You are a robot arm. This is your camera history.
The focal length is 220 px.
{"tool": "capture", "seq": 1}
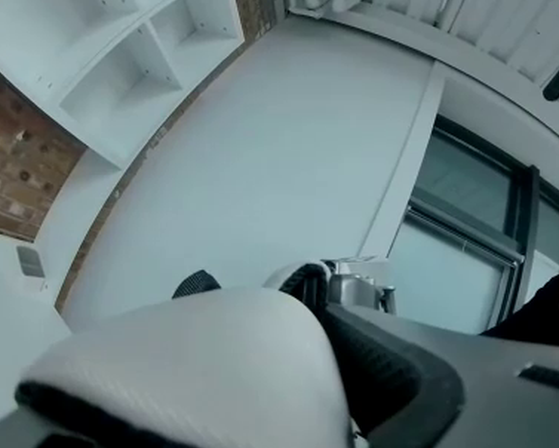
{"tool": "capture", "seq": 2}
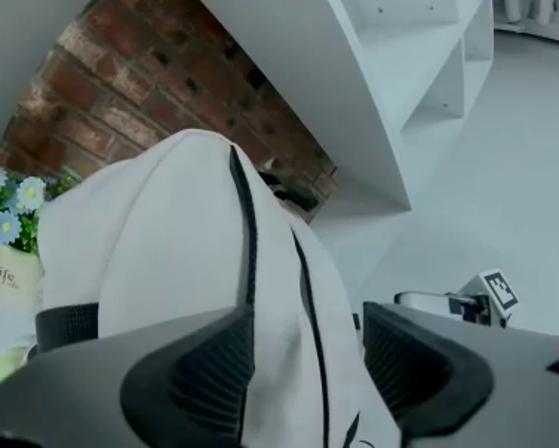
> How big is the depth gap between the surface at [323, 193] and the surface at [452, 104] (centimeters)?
29.6
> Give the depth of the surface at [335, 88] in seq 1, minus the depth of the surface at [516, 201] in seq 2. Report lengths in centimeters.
48.9
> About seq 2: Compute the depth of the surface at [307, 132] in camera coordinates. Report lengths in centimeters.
57.6
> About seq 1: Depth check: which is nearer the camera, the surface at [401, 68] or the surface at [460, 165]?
surface at [401, 68]
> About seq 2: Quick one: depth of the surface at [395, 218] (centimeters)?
52.1
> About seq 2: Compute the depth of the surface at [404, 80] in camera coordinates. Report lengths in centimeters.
29.2
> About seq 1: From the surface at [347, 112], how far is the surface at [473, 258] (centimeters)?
109.3
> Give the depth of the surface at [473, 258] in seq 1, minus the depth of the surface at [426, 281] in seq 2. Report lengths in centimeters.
54.7
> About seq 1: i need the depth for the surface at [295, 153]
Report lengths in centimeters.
90.4
